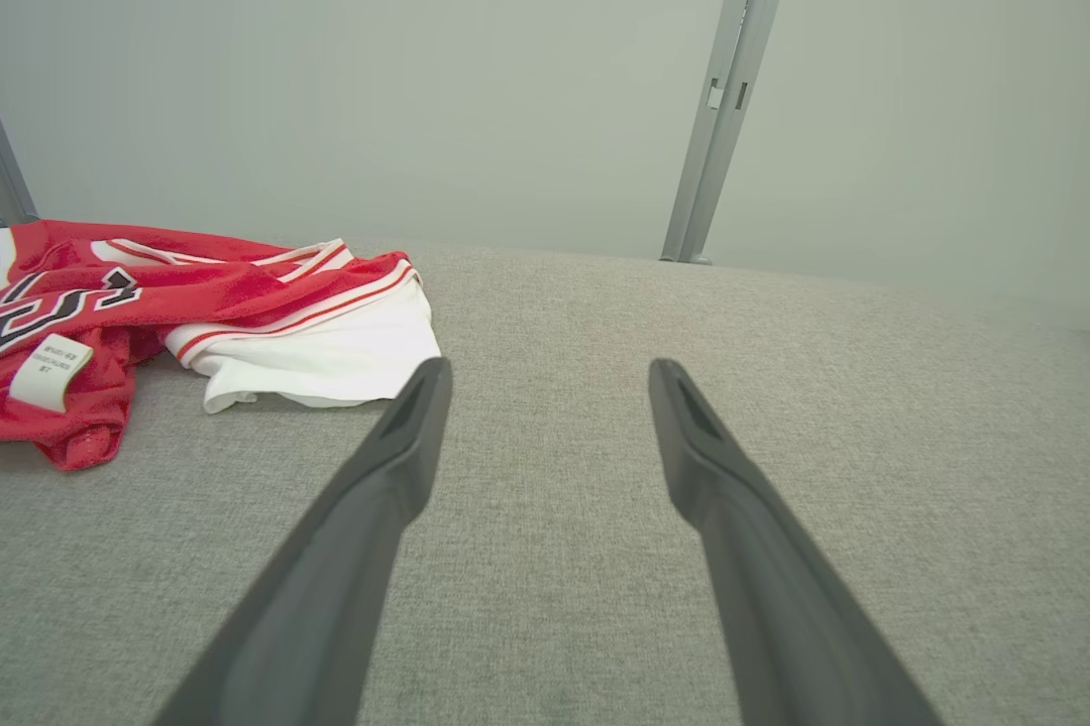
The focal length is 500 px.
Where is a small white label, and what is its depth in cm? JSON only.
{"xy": [57, 359], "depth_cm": 19.5}
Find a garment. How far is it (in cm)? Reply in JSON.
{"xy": [299, 324], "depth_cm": 27.9}
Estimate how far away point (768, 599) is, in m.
0.064
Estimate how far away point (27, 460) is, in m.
0.201
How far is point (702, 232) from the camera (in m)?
0.671
